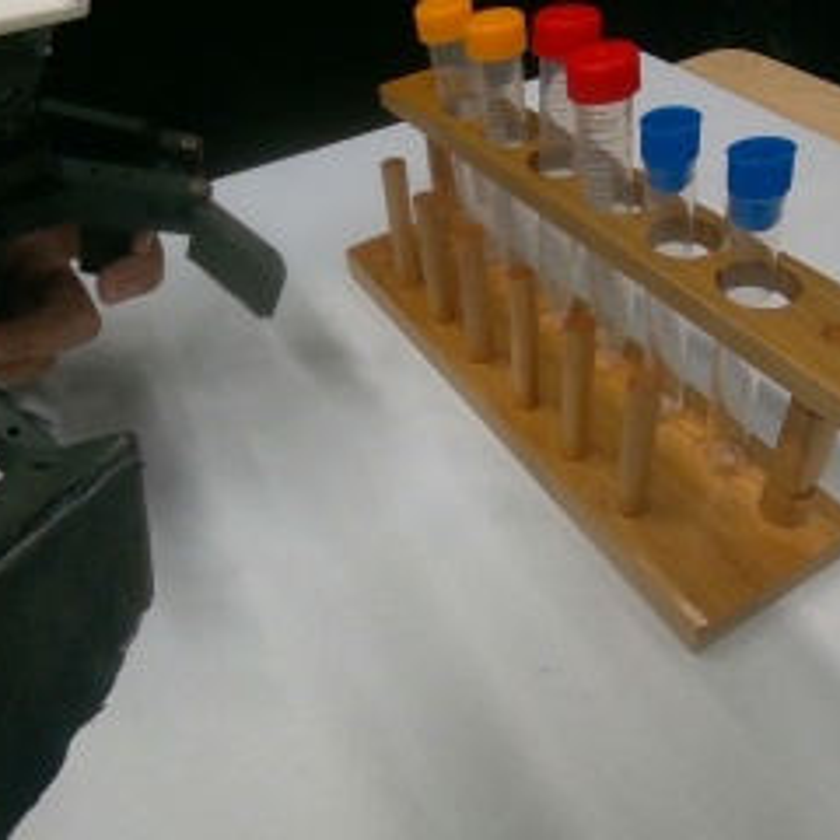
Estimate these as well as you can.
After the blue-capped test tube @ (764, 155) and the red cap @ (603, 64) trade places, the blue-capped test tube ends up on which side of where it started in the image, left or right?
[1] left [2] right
[1] left

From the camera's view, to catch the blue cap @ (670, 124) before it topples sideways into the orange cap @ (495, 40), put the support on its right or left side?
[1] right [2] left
[2] left

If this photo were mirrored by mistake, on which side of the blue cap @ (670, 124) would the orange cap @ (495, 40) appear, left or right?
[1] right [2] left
[1] right

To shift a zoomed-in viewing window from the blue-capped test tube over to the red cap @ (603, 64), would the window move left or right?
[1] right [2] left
[2] left

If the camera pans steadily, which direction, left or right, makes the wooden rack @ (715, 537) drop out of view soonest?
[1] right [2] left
[2] left

